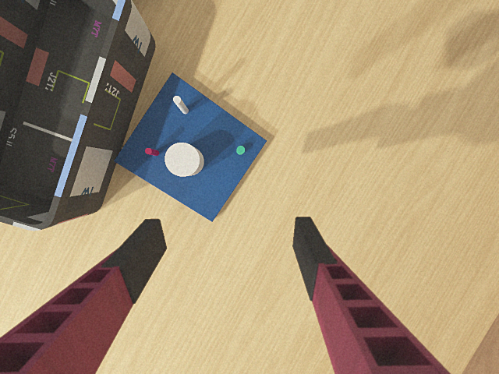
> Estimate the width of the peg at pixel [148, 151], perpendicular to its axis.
0.2 inches
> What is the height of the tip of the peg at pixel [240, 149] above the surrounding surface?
0.3 inches
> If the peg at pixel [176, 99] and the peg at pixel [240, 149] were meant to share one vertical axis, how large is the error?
2.4 inches
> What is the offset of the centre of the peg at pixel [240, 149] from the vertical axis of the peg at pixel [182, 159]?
1.9 inches
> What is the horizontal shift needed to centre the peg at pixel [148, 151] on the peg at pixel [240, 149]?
3.0 inches
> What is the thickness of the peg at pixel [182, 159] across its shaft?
1.1 inches
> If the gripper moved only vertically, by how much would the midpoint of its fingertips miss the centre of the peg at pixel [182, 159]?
2.1 inches
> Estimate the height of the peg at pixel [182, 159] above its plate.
1.0 inches
